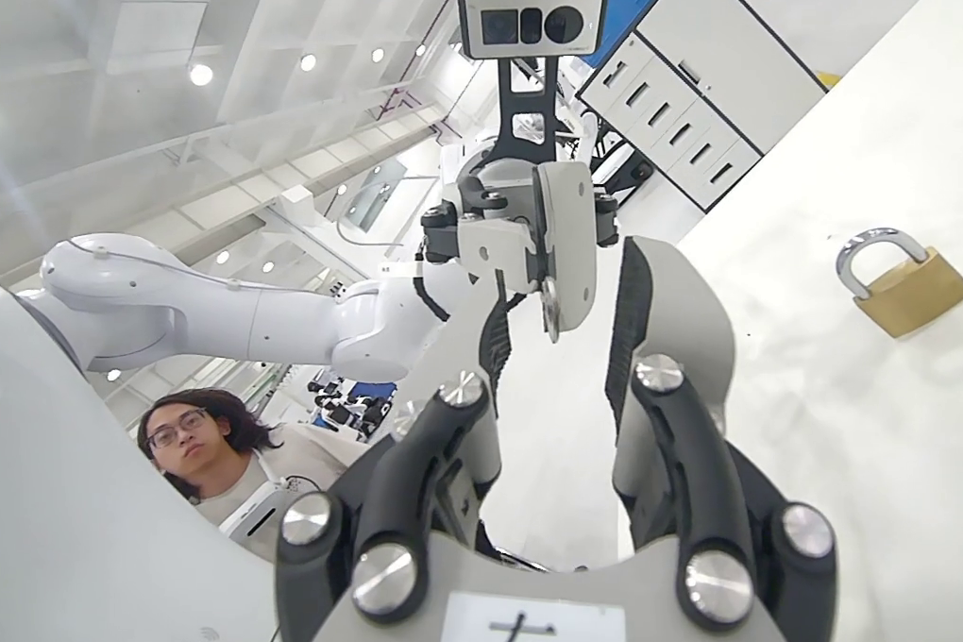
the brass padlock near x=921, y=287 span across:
5.8 cm
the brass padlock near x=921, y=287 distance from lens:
22.0 cm
